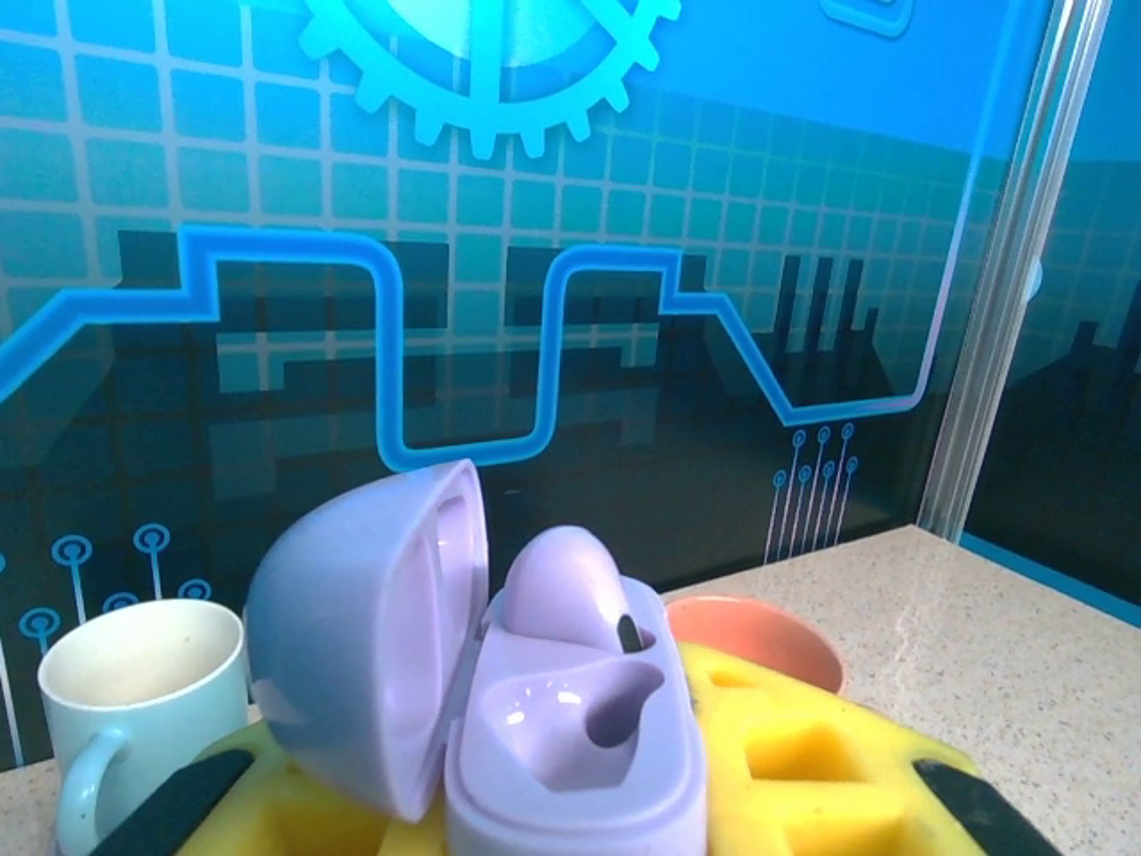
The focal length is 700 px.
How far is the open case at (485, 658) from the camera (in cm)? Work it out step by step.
Real size ≈ 4.0 cm
Endpoints: (248, 658), (678, 658)
Apparent size = 678 − 248 = 430 px
Distance = focal length × real size / apparent size = 700 × 4.0 / 430 = 6.5 cm
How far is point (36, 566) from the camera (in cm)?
36.1
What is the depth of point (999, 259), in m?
0.734
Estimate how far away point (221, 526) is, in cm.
40.6
